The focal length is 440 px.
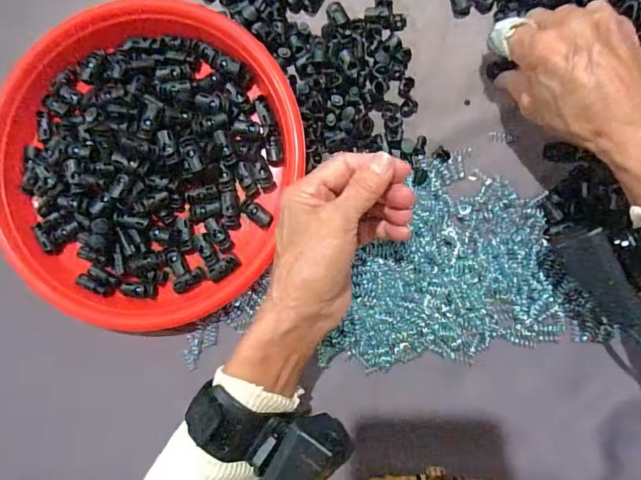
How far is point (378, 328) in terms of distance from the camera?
0.335 m

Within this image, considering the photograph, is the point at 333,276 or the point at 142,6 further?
the point at 142,6

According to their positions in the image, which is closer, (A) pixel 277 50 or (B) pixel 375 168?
(B) pixel 375 168

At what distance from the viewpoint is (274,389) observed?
0.269 metres

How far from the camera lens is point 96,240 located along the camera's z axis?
357 mm

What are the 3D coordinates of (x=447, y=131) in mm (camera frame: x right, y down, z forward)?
(101, -86, 351)

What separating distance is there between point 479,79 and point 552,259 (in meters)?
0.152

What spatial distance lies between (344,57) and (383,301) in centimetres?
18.9

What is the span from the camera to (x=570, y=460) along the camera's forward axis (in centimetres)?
31.3

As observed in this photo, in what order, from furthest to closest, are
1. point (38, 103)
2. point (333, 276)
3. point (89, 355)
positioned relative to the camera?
point (89, 355) → point (38, 103) → point (333, 276)

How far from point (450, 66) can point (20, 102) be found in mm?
350

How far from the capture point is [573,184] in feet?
1.098

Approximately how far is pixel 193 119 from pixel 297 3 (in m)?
0.130

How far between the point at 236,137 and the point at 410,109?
0.140 m

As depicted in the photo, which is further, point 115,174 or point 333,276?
point 115,174

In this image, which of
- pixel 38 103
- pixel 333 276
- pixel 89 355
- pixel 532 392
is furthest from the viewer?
pixel 89 355

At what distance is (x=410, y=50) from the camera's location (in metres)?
0.360

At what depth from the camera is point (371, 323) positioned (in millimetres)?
335

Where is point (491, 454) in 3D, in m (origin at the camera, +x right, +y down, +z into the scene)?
(0.127, 0.159, 0.323)

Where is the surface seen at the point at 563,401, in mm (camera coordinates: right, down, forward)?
(182, 121, 325)

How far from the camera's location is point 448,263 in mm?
333

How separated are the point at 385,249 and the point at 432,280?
0.138 ft

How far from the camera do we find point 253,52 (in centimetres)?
34.7
